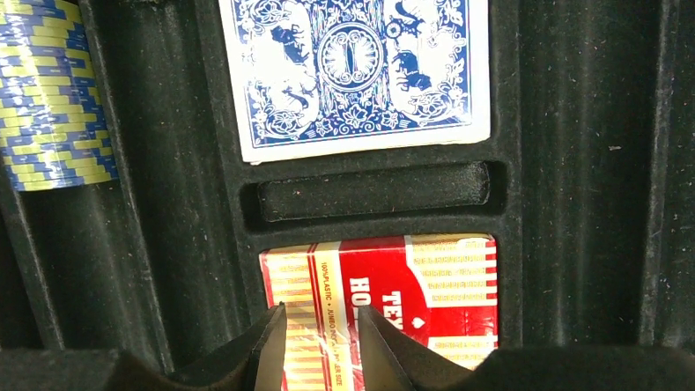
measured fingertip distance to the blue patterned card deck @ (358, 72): 8.8 cm
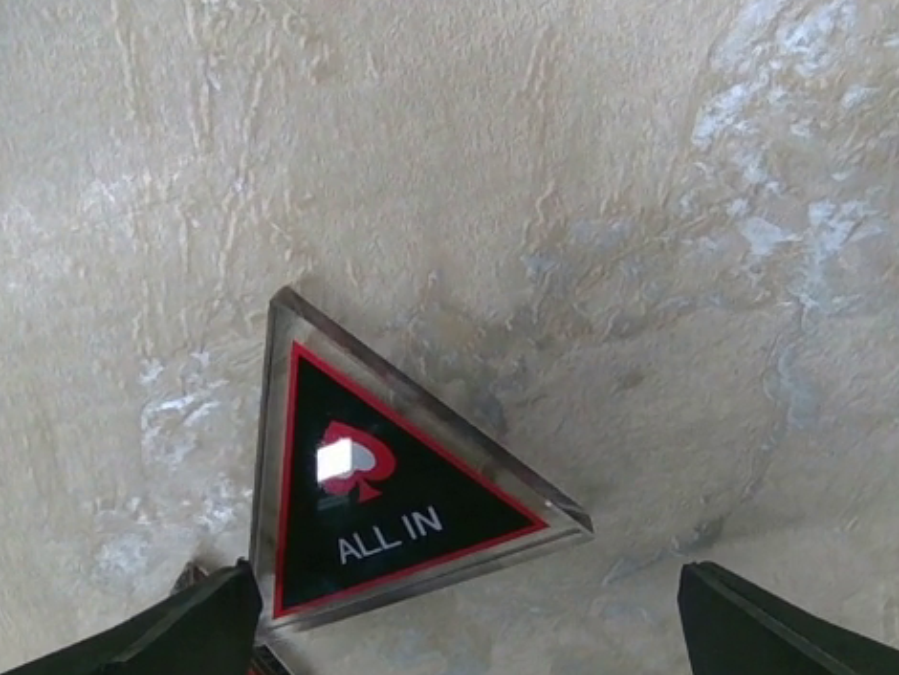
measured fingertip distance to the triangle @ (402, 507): 1.8 cm
